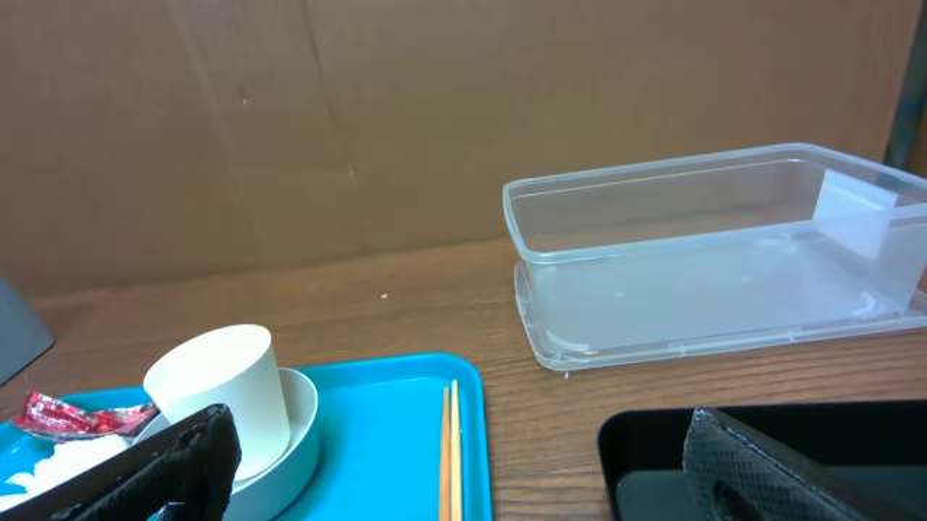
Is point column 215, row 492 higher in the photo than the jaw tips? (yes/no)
no

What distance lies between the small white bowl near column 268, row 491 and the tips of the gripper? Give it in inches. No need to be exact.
9 inches

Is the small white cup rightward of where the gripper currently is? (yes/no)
no

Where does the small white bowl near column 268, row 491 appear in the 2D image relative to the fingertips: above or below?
below

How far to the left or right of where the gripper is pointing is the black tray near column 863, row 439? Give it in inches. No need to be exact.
9 inches right

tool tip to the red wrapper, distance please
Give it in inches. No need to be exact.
17 inches

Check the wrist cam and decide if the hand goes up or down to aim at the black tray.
down

